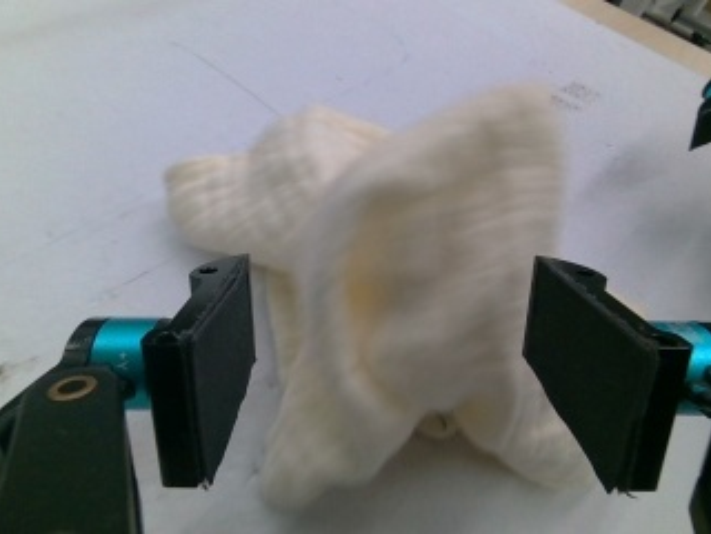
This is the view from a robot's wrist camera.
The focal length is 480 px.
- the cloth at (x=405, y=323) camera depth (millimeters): 123
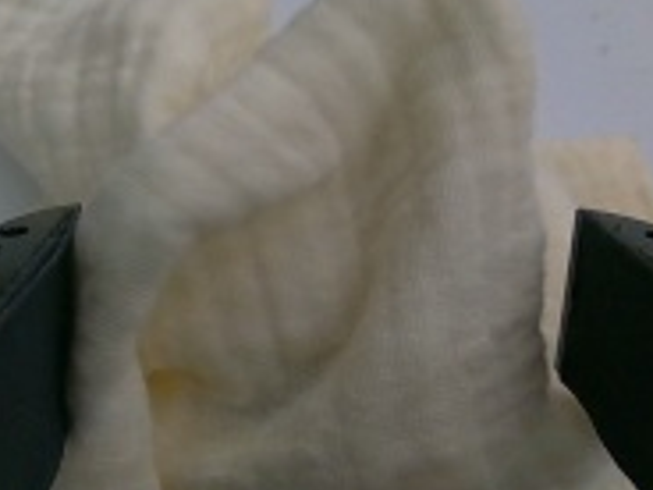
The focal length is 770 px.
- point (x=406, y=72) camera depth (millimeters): 82
